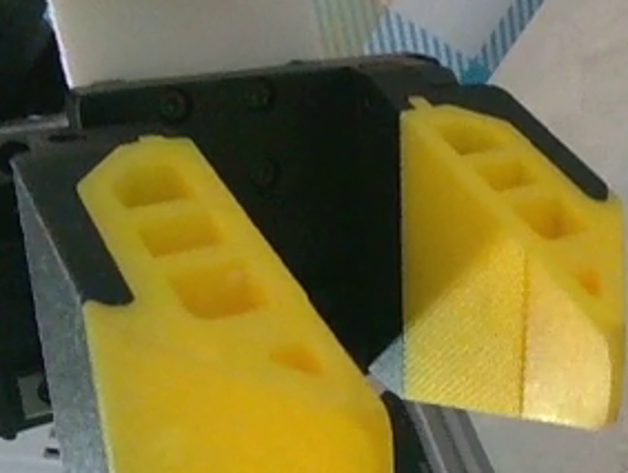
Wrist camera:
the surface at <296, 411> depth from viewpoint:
3.9 in
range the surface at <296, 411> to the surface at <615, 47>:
19.3 in
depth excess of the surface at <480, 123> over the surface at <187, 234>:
1.3 in
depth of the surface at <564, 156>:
5.9 in
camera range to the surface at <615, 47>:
20.8 in
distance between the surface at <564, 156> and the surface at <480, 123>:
0.6 in
